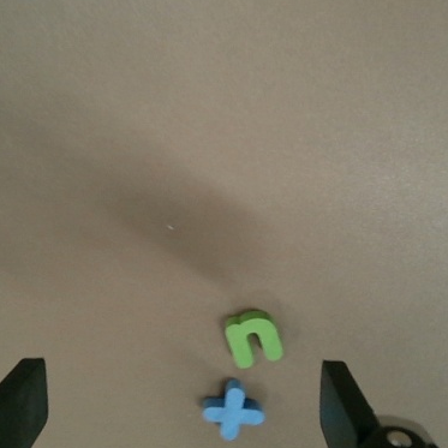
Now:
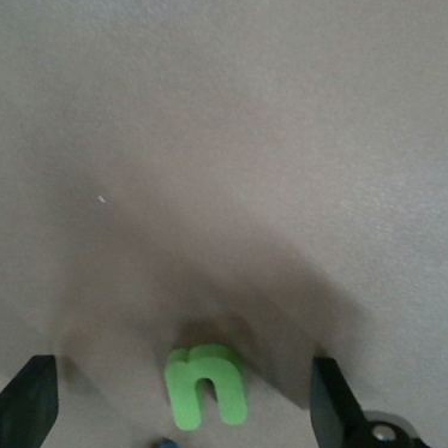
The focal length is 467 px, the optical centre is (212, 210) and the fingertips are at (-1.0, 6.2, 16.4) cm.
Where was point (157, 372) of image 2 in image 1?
[220, 332]
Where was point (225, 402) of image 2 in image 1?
[267, 347]
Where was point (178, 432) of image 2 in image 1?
[239, 371]
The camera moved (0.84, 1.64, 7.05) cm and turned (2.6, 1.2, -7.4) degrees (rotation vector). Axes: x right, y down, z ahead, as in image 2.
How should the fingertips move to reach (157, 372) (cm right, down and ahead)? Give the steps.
In image 1: (220, 332)
Lens distortion: small
Without the rotation = (220, 332) rotated by (-2.6, -1.2, 7.4) degrees = (193, 354)
Parallax in x = 193 − 157 = 36 px
Pixels from centre = 193 − 212 = -19 px
Depth = (focal length × move right − pixels from centre × move ahead) ÷ parallax = (467 × 0.84 − (-19) × 7.05) ÷ 36 = (392.28 − (-133.95)) ÷ 36 = 526.23 ÷ 36 = 14.6 cm
Right of the camera = (x − centre x) × depth ÷ focal length = (157 − 212) × 14.6 ÷ 467 = -1.7 cm
Down from the camera = (y − centre y) × depth ÷ focal length = (372 − 210) × 14.6 ÷ 467 = 5.1 cm
Offset = (right, down, depth) − fingertips = (-1.7, 5.1, 14.6) − (-1.0, 6.2, 16.4) = (-0.7, -1.1, -1.8) cm
Would the fingertips close on that exact spot? maybe
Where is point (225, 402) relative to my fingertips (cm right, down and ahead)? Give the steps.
In image 1: (267, 347)
Lens distortion: small
Without the rotation = (267, 347) rotated by (-2.6, -1.2, 7.4) degrees = (238, 375)
Parallax in y = 375 − 402 = -27 px
Pixels from centre = 375 − 210 = 165 px
Depth = (focal length × move down − pixels from centre × move ahead) ÷ parallax = (467 × 1.64 − 165 × 7.05) ÷ (-27) = (765.88 − 1163.25) ÷ (-27) = -397.37 ÷ (-27) = 14.7 cm
Right of the camera = (x − centre x) × depth ÷ focal length = (225 − 212) × 14.7 ÷ 467 = 0.4 cm
Down from the camera = (y − centre y) × depth ÷ focal length = (402 − 210) × 14.7 ÷ 467 = 6.0 cm
Offset = (right, down, depth) − fingertips = (0.4, 6.0, 14.7) − (-1.0, 6.2, 16.4) = (1.4, -0.2, -1.7) cm
Would the fingertips close on that exact spot? yes
